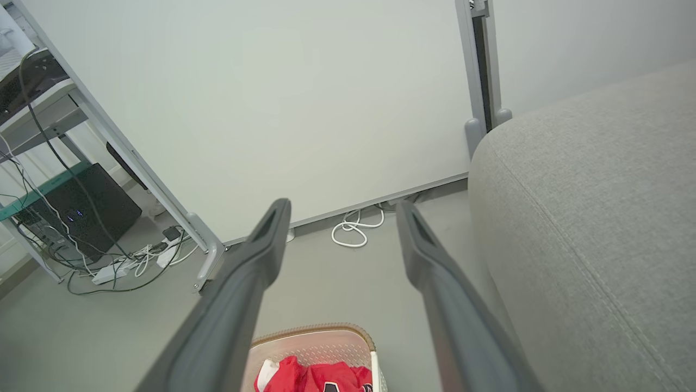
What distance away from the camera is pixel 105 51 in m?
0.639

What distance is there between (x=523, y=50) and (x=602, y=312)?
0.631 m

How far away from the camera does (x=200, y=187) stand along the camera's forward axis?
86.6 centimetres

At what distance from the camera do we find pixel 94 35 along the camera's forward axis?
24.35 inches

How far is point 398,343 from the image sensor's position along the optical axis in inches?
21.73

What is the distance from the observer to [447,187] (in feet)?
2.963

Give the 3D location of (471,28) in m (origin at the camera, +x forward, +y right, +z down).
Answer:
(0.585, 0.283, -0.377)

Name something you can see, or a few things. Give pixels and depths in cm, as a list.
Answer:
- light-grey seat [592, 207]: 23.9 cm
- basket [316, 337]: 48.3 cm

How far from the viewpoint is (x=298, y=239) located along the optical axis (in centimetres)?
98.1

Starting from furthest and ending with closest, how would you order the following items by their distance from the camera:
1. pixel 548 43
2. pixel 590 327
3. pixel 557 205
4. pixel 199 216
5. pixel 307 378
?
pixel 199 216
pixel 548 43
pixel 307 378
pixel 557 205
pixel 590 327

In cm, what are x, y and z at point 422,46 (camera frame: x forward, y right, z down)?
(61.0, 17.8, -34.6)

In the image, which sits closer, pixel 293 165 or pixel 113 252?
pixel 293 165

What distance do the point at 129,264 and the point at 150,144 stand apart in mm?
905

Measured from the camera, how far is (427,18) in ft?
1.898

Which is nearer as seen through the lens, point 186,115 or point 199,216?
point 186,115

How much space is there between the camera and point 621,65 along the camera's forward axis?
0.599m

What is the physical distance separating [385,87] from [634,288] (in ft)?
1.973

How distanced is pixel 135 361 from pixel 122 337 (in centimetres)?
17.6
